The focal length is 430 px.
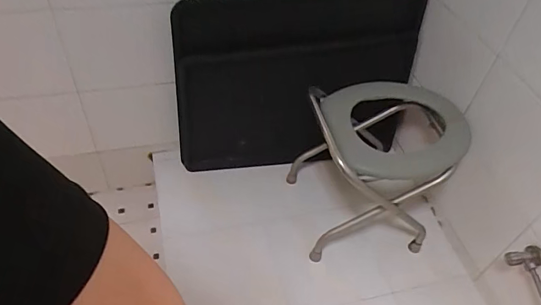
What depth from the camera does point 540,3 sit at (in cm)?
82.5

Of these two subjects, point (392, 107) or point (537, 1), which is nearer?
point (537, 1)

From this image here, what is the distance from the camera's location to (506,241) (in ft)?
3.491

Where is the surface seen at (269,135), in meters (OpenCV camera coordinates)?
(-0.003, -0.055, 1.386)

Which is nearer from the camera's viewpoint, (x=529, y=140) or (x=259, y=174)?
(x=529, y=140)

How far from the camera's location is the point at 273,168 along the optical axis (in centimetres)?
137.5

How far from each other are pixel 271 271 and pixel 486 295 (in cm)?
57.7

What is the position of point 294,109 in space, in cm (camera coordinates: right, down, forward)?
(7.0, -12.4, 123.7)

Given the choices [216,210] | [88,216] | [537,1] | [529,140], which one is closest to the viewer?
[88,216]

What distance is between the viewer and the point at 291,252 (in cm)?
120.5

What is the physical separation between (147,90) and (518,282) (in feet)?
3.583

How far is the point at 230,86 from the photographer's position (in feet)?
4.233

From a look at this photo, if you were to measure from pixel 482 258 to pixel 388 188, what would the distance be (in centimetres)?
37.0

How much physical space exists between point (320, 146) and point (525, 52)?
539 mm

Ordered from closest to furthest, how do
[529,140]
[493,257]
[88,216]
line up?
[88,216], [529,140], [493,257]

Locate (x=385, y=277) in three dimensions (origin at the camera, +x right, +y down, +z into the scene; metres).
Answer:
(0.320, 0.350, 1.188)

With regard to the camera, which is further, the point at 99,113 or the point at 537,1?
the point at 99,113

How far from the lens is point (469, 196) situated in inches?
45.89

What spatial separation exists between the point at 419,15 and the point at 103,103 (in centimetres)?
90.7

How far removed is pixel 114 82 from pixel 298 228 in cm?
67.4

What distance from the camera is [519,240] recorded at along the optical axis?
101.6 cm

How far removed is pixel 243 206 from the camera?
127.1 cm

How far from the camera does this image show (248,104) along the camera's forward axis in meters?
1.331
